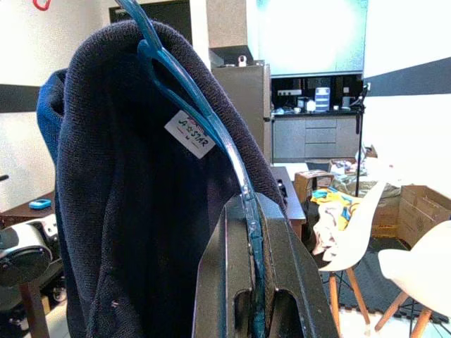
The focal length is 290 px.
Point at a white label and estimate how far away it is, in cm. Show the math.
Position in the image: (182, 126)
Endpoints: (172, 117), (208, 151)
Size in pixels = sqrt((208 - 172)^2 + (151 - 117)^2) = 50 px
Real size ≈ 2.2 cm
Depth = focal length * real size / size in pixels = 290 * 2.2 / 50 = 12.8 cm
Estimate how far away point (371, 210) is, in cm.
101.0
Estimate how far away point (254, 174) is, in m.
0.112
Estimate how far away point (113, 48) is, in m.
0.102
